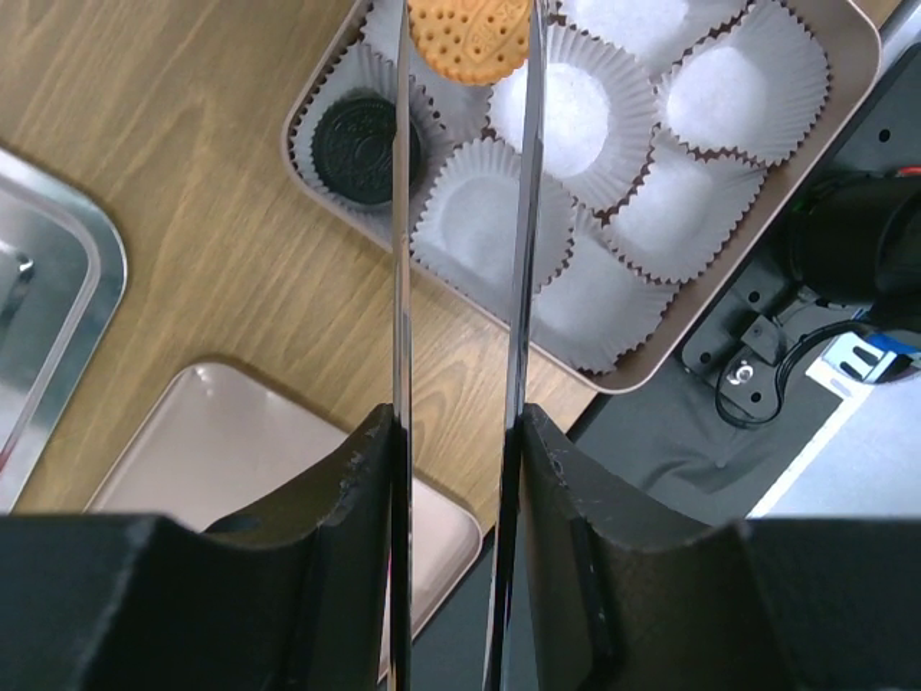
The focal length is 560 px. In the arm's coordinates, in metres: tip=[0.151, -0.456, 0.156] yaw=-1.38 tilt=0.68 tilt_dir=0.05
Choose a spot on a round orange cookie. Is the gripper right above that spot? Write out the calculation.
Round orange cookie: pixel (468, 36)
Where the gripper would land: (431, 326)
Error right in the image ≈ 0.012 m
Error up in the image ≈ 0.114 m
Image right, in the arm's axes = (cos(yaw), sin(yaw)) = (cos(-1.38), sin(-1.38)) = (0.190, -0.982)
Image up, in the arm's axes = (-sin(yaw), cos(yaw)) = (0.982, 0.190)
Move = error right × image right + error up × image up = 0.012 × (0.190, -0.982) + 0.114 × (0.982, 0.190) = (0.114, 0.010) m
New position = tip + move = (0.151, -0.456) + (0.114, 0.010) = (0.265, -0.446) m
Length of the move = √(0.114² + 0.010²) = 0.114 m
Lined up (within 0.02 m)? 0.114 ≥ 0.02, so no
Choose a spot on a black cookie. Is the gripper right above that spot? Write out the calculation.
Black cookie: pixel (356, 146)
Where the gripper would land: (431, 326)
Error right in the image ≈ -0.031 m
Error up in the image ≈ 0.085 m
Image right, in the arm's axes = (cos(yaw), sin(yaw)) = (cos(-1.38), sin(-1.38)) = (0.190, -0.982)
Image up, in the arm's axes = (-sin(yaw), cos(yaw)) = (0.982, 0.190)
Move = error right × image right + error up × image up = -0.031 × (0.190, -0.982) + 0.085 × (0.982, 0.190) = (0.078, 0.047) m
New position = tip + move = (0.151, -0.456) + (0.078, 0.047) = (0.229, -0.409) m
Length of the move = √(0.078² + 0.047²) = 0.091 m
Lined up (within 0.02 m)? 0.091 ≥ 0.02, so no
